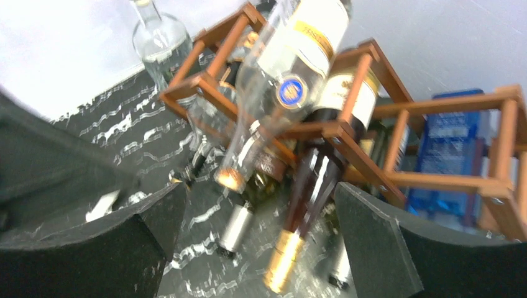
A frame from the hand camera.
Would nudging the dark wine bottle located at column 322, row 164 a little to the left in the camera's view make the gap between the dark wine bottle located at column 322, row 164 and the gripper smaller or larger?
smaller
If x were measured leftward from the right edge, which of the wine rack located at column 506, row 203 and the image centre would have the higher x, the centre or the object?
the centre
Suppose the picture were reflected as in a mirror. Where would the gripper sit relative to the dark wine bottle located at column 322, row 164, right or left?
right
